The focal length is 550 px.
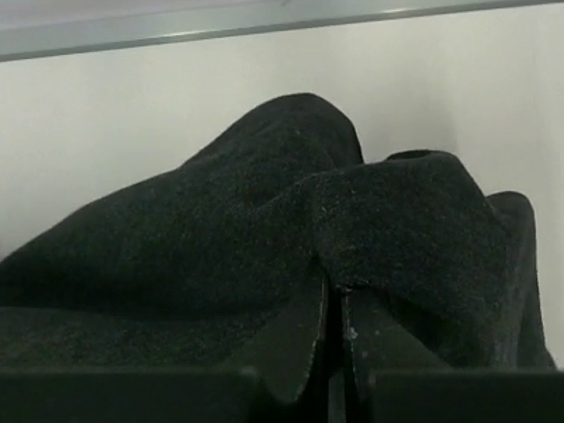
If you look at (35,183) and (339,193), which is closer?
(339,193)

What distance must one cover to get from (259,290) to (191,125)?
280 mm

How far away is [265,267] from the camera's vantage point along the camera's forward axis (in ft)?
0.60

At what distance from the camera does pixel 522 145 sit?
398 millimetres

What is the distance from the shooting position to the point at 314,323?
9.9 centimetres

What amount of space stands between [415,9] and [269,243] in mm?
319

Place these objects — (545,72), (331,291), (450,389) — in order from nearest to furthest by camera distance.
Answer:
1. (450,389)
2. (331,291)
3. (545,72)

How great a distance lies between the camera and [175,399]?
35mm

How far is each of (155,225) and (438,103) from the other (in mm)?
278

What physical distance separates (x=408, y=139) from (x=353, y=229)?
0.919ft

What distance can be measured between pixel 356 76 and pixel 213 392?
0.41m

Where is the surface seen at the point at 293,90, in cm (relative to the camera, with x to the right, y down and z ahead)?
(1.0, -9.5, 43.3)

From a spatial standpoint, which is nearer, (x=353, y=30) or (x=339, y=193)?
(x=339, y=193)

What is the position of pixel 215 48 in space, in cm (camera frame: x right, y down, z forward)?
(-5.2, -13.2, 44.8)

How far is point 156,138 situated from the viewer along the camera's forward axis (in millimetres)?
443

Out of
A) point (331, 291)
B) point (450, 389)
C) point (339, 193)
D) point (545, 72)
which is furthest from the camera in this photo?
point (545, 72)

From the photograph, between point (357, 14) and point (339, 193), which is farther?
point (357, 14)

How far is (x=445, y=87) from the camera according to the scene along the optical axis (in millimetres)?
413

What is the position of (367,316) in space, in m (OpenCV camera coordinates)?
(0.016, 0.019, 0.101)

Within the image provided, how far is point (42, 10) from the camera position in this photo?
45.5 centimetres

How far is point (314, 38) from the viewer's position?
0.44 meters

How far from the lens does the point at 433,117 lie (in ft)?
1.35

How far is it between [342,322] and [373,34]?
370 mm
